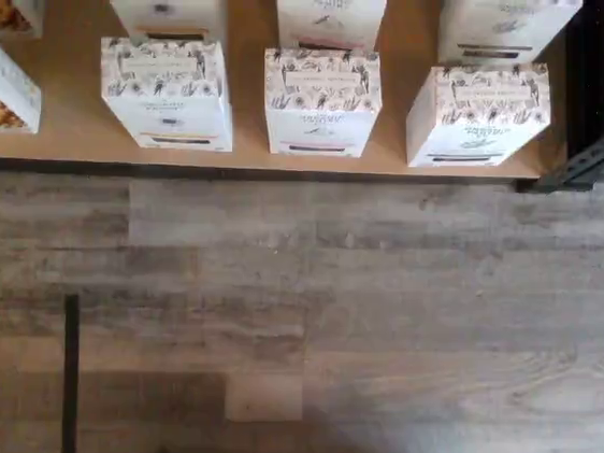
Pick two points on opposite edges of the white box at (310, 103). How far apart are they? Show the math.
Actual size ~ 12.0 cm
Opposite edges: (265, 103), (380, 103)
Apparent size = 380 - 265 = 115 px
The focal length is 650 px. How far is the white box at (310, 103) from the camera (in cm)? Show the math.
Depth = focal length * actual size / apparent size = 650 * 12.0 / 115 = 67.8 cm
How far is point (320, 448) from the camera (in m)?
0.88
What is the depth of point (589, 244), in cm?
93.2
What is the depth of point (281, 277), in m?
0.91
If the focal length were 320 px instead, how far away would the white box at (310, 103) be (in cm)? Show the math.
Depth = focal length * actual size / apparent size = 320 * 12.0 / 115 = 33.4 cm
